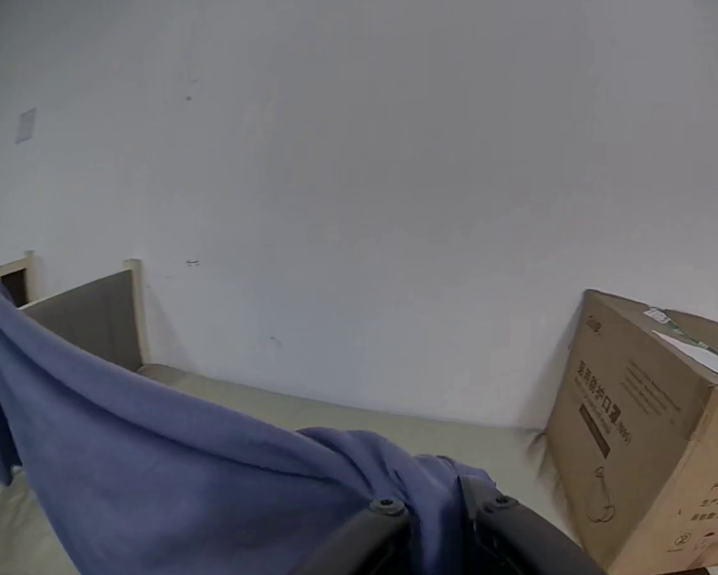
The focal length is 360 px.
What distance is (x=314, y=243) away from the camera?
42.08 inches

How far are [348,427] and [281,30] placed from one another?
1.223 metres

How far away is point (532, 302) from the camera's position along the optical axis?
0.944m

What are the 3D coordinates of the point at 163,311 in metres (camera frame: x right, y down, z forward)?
(-0.746, 0.070, 1.267)

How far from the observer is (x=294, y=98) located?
99.1cm

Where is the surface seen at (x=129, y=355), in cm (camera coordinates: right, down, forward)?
(-89.3, 22.6, 122.1)

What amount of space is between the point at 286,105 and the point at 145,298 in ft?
2.834

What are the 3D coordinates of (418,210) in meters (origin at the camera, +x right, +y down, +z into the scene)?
(0.157, -0.213, 0.973)

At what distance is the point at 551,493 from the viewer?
2.394 ft

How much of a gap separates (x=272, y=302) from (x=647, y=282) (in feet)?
3.799

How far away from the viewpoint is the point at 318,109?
3.217 feet

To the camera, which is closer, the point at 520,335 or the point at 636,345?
the point at 636,345

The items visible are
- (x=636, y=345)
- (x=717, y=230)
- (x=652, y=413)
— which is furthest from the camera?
(x=717, y=230)

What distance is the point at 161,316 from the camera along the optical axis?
1274 millimetres

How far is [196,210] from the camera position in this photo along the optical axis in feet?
3.767

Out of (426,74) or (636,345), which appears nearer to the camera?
(636,345)

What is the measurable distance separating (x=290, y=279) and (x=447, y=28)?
860 millimetres

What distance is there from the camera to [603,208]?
827mm

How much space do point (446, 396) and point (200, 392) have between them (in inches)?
32.21

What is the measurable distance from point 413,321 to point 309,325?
32.9cm

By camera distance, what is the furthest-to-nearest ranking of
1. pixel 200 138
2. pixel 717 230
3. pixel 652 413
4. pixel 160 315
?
pixel 160 315 > pixel 200 138 > pixel 717 230 > pixel 652 413

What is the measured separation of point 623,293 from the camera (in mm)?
854

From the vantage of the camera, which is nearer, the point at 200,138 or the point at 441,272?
the point at 441,272
